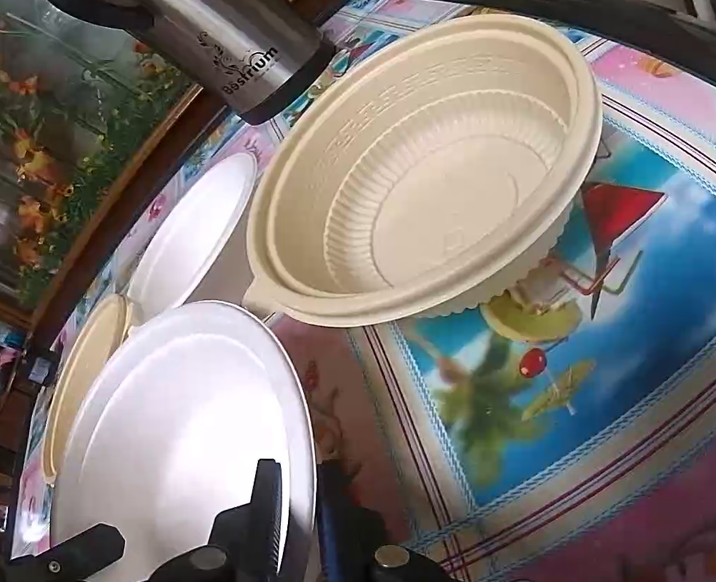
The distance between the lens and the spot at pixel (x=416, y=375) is 0.151 m.
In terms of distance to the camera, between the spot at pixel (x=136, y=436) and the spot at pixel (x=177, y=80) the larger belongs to the spot at pixel (x=177, y=80).
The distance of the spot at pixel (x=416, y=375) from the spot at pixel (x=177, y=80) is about 1.235 m.
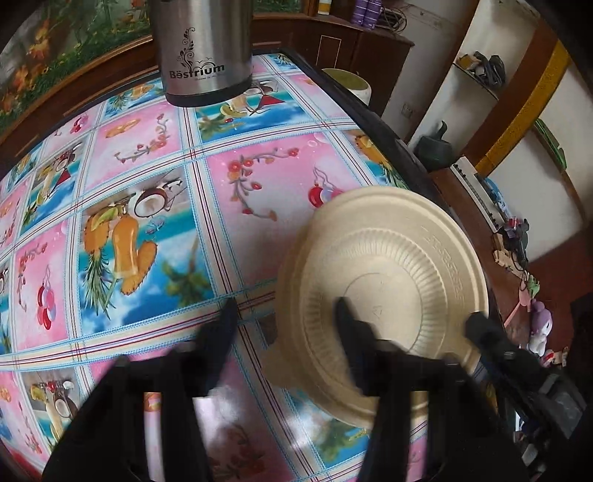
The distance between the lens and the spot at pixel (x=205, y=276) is 0.152 m.
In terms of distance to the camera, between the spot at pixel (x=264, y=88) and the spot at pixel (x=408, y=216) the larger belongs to the spot at pixel (x=264, y=88).
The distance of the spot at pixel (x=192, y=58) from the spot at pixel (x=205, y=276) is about 0.232 m.
